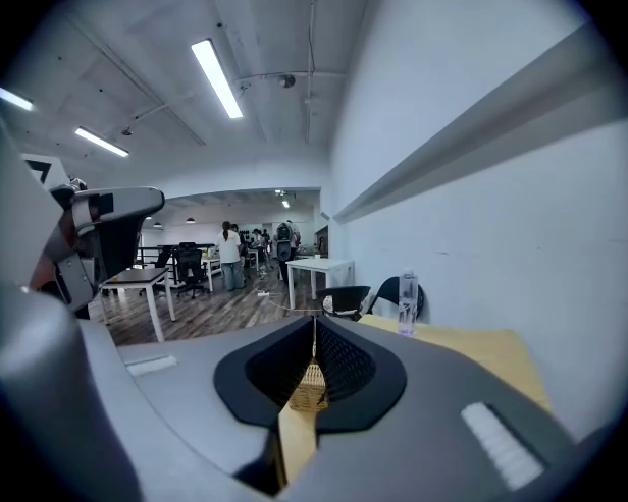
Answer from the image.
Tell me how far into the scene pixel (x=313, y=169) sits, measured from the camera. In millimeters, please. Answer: 2827mm or so.
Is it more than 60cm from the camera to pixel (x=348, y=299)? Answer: Yes
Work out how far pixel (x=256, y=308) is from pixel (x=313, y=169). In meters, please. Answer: ~2.755m
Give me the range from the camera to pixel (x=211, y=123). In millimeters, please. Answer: 2080mm.
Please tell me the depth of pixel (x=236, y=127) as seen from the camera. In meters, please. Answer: Depth: 2.364m.
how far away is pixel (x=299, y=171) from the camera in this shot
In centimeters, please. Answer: That's 282.1cm.
